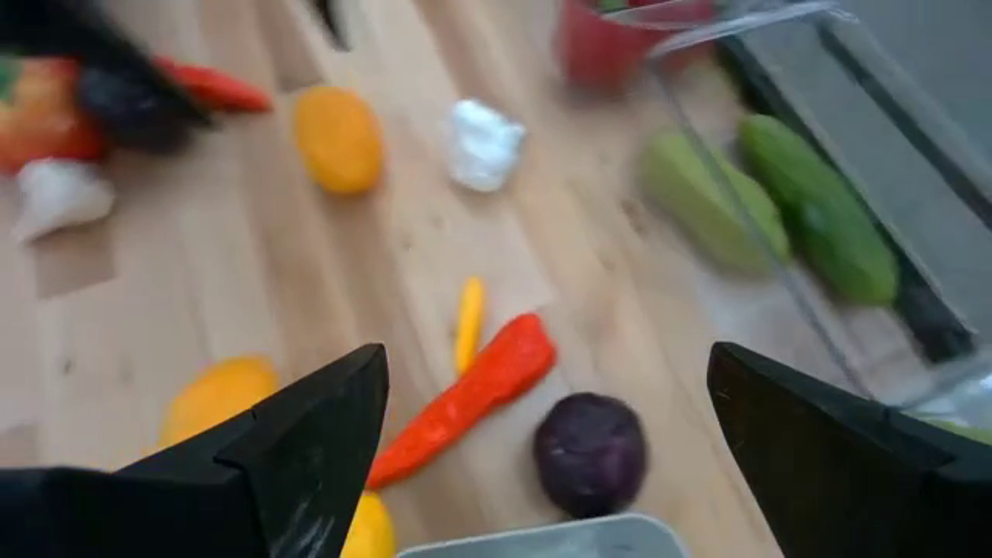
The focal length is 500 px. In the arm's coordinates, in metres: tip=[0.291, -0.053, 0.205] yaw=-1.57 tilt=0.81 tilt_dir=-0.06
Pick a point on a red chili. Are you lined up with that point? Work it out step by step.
Red chili: pixel (512, 365)
Going straight down, the gripper lands at: (498, 465)
Offset right in the image ~ 0.006 m
Offset up in the image ~ 0.052 m
Image right, in the arm's axes = (cos(yaw), sin(yaw)) = (cos(-1.57), sin(-1.57)) = (0.001, -1.000)
Image up, in the arm's axes = (-sin(yaw), cos(yaw)) = (1.000, 0.001)
Move = offset right * image right + offset up * image up = 0.006 * (0.001, -1.000) + 0.052 * (1.000, 0.001) = (0.052, -0.006) m
Target = tip + move = (0.291, -0.053) + (0.052, -0.006) = (0.343, -0.059) m
Length of the move = sqrt(0.052**2 + (-0.006)**2) = 0.052 m
Lined up (within 0.02 m)? 0.052 >= 0.02, so no
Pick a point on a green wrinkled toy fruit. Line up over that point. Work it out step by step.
Green wrinkled toy fruit: pixel (839, 241)
Going straight down, the gripper lands at: (498, 465)
Offset right in the image ~ 0.227 m
Offset up in the image ~ 0.139 m
Image right, in the arm's axes = (cos(yaw), sin(yaw)) = (cos(-1.57), sin(-1.57)) = (0.001, -1.000)
Image up, in the arm's axes = (-sin(yaw), cos(yaw)) = (1.000, 0.001)
Move = offset right * image right + offset up * image up = 0.227 * (0.001, -1.000) + 0.139 * (1.000, 0.001) = (0.139, -0.227) m
Target = tip + move = (0.291, -0.053) + (0.139, -0.227) = (0.430, -0.280) m
Length of the move = sqrt(0.139**2 + (-0.227)**2) = 0.266 m
Lined up already (within 0.02 m)? 0.266 >= 0.02, so no
